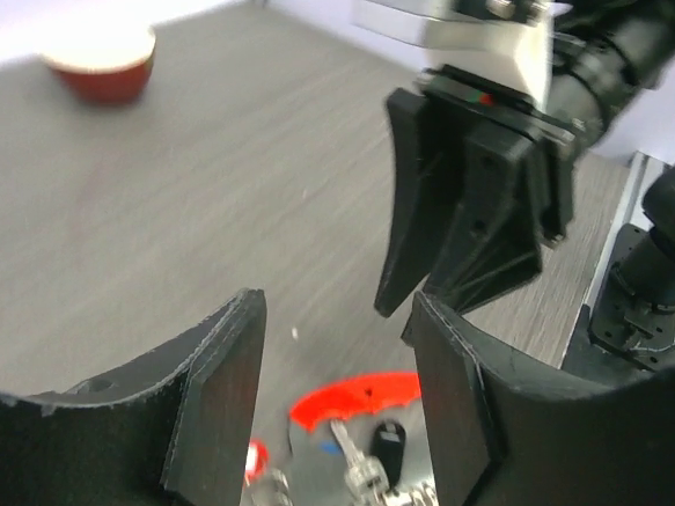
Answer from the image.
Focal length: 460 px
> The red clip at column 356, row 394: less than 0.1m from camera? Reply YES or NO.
NO
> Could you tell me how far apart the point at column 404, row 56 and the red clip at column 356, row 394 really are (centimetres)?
60.1cm
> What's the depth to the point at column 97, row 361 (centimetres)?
31.8cm
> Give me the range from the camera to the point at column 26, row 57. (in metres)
0.571m
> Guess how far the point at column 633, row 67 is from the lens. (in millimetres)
192mm
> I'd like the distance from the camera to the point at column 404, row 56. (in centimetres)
74.0cm
